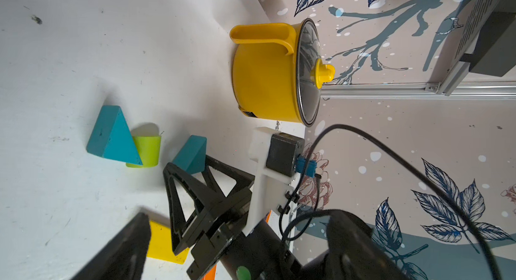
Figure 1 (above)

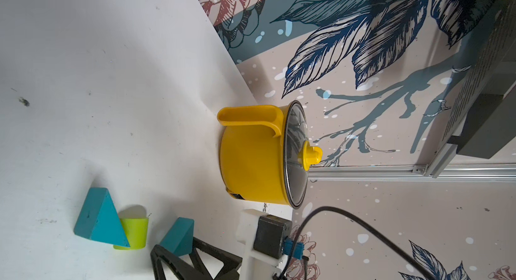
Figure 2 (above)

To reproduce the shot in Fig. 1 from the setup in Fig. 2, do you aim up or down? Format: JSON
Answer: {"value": "down"}
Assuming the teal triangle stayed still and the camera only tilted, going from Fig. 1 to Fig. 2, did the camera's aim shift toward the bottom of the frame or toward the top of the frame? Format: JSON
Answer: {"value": "toward the top of the frame"}
